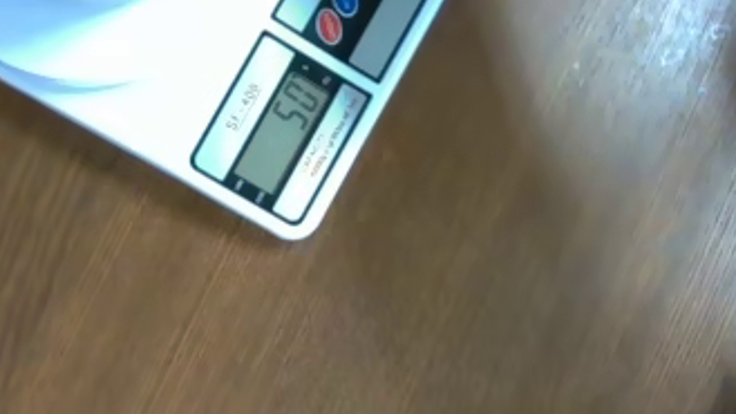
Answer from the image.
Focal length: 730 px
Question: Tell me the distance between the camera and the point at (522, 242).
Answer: 13.6 inches

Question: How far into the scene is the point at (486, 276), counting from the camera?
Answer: 13.5 inches

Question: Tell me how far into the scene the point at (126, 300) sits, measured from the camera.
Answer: 12.4 inches

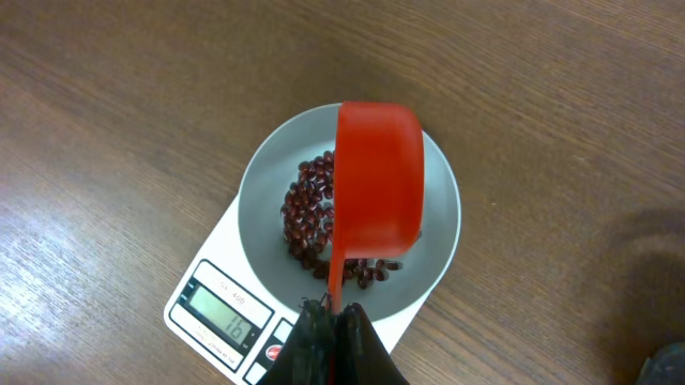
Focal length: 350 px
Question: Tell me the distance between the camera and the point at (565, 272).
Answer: 9.7 inches

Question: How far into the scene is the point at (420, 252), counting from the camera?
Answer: 8.2 inches

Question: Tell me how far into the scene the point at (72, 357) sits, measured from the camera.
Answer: 11.1 inches

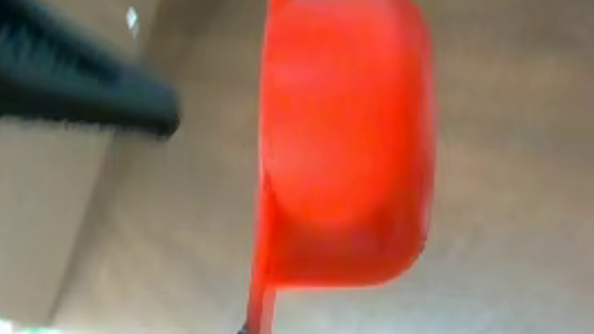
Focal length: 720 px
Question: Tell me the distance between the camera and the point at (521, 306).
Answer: 12.0 inches

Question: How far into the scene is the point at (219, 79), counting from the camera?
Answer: 25.8 inches

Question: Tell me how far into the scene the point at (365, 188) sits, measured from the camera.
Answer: 3.8 inches

